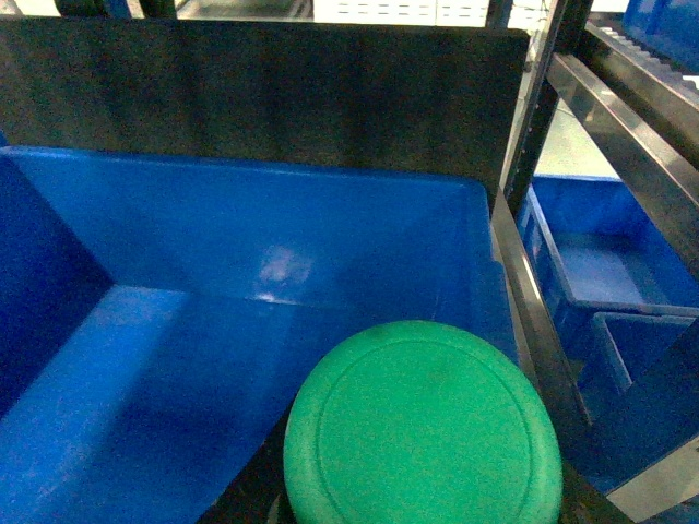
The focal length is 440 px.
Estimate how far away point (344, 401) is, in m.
0.068
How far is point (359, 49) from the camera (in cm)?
33.2
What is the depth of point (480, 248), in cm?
31.2
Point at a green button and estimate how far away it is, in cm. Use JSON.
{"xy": [421, 427], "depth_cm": 6.6}
